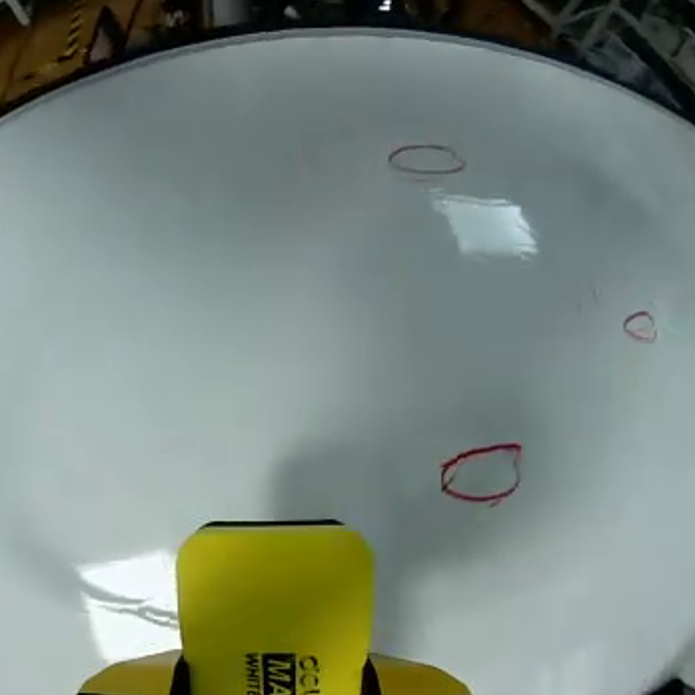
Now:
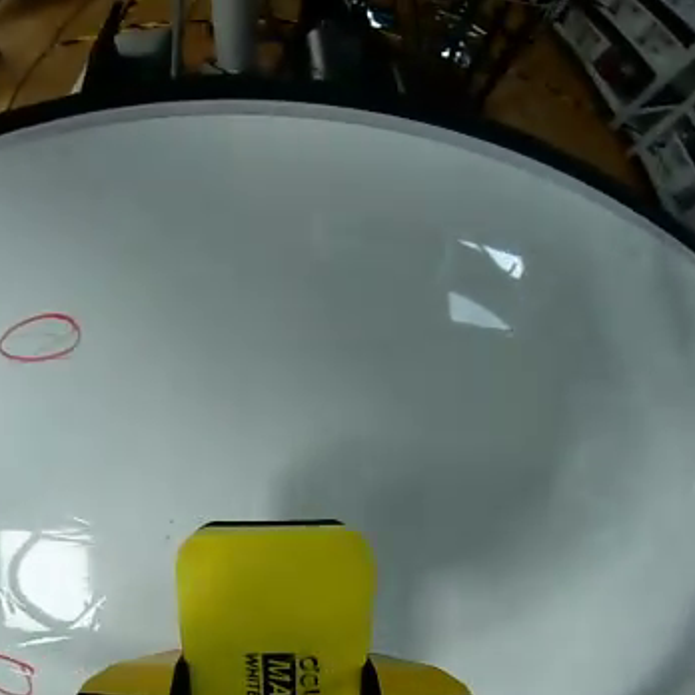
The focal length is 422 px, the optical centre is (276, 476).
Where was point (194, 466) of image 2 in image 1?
[574, 246]
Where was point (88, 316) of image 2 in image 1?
[458, 152]
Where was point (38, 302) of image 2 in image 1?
[407, 139]
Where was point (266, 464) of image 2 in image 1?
[604, 245]
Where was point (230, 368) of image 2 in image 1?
[561, 190]
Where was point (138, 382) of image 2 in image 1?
[519, 194]
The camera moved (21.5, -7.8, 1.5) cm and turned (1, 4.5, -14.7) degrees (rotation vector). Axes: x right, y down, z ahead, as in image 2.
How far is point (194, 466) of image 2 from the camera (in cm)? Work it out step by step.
Same point in image 1: (574, 246)
Lens distortion: too large to triangulate
Estimated depth ≈ 16.7 cm
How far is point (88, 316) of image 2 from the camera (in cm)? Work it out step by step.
Same point in image 1: (458, 152)
Lens distortion: too large to triangulate
Estimated depth ≈ 16.5 cm
